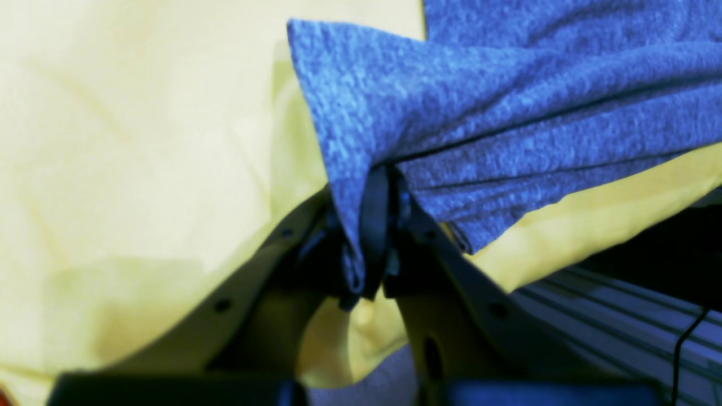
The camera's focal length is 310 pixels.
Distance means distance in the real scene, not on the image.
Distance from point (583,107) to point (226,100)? About 15.5 centimetres
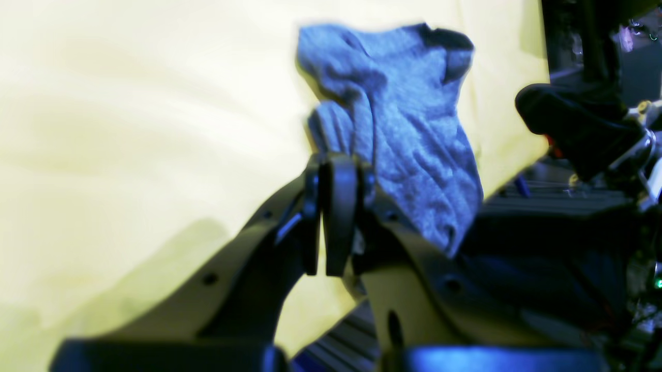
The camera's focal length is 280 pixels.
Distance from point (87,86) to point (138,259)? About 9.9 centimetres
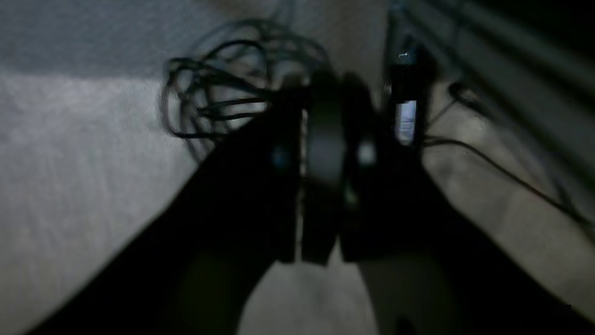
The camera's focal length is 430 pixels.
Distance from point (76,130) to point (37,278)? About 12.4 centimetres
